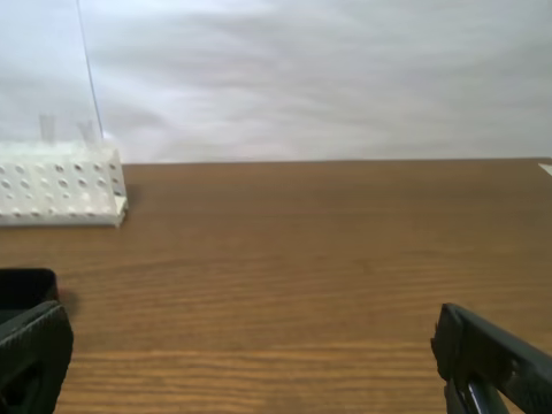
Operator: tool tip to the rack at (40, 185), distance please
In cm, please. Digits only.
Robot: 42.3
